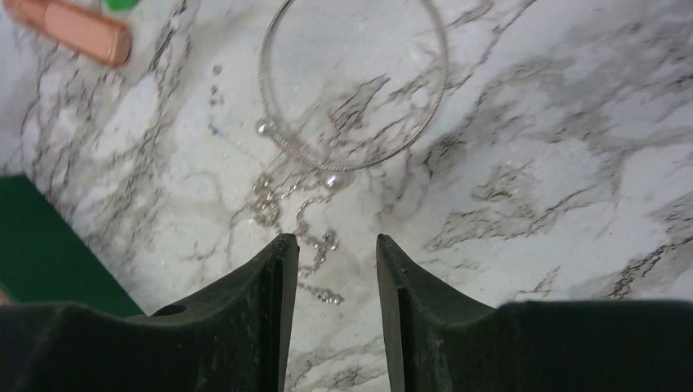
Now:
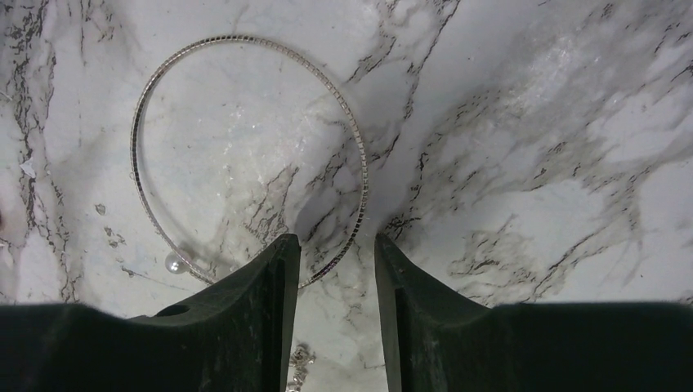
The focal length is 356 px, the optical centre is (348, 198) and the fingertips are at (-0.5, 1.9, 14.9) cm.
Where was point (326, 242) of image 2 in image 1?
[387, 144]
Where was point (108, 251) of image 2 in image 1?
[204, 108]
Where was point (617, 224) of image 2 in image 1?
[603, 186]
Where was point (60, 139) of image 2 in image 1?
[213, 5]
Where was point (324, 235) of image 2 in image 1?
[388, 138]
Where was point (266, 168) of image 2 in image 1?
[365, 72]
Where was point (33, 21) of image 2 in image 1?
out of view
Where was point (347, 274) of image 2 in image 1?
[393, 176]
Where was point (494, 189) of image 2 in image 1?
[525, 135]
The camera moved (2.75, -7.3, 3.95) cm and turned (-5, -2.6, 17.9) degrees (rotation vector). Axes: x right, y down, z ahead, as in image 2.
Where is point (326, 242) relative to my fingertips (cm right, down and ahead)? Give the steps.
Match in image 1: (387, 144)
Lens distortion: small
With the camera's turn undone = (387, 144) rotated by (5, 2.6, -17.9) degrees = (380, 100)
Disparity in y = 100 − 242 = -142 px
Pixels from centre = 100 − 198 = -98 px
Depth = (focal length × move down − pixels from centre × move ahead) / disparity = (356 × (-7.3) − (-98) × 3.95) / (-142) = (-2598.8 − (-387.1)) / (-142) = -2211.7 / (-142) = 15.6 cm
Right of the camera = (x − centre x) × depth / focal length = (326 − 348) × 15.6 / 356 = -1.0 cm
Down from the camera = (y − centre y) × depth / focal length = (242 − 198) × 15.6 / 356 = 1.9 cm
From the fingertips = (right, down, depth) − fingertips = (-1.0, 1.9, 15.6) − (-0.5, 1.9, 14.9) = (-0.5, 0.0, 0.7) cm
Between the fingers? yes
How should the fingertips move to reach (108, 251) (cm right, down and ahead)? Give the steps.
Match in image 1: (204, 108)
Lens distortion: small
With the camera's turn undone = (204, 108) rotated by (5, 2.6, -17.9) degrees = (194, 123)
Disparity in y = 123 − 251 = -128 px
Pixels from centre = 123 − 198 = -75 px
Depth = (focal length × move down − pixels from centre × move ahead) / disparity = (356 × (-7.3) − (-75) × 3.95) / (-128) = (-2598.8 − (-296.25)) / (-128) = -2302.55 / (-128) = 18.0 cm
Right of the camera ≈ -12.3 cm
Down from the camera ≈ 2.8 cm
From the fingertips = (right, down, depth) − fingertips = (-12.3, 2.8, 18.0) − (-0.5, 1.9, 14.9) = (-11.8, 0.9, 3.1) cm
Between the fingers? no
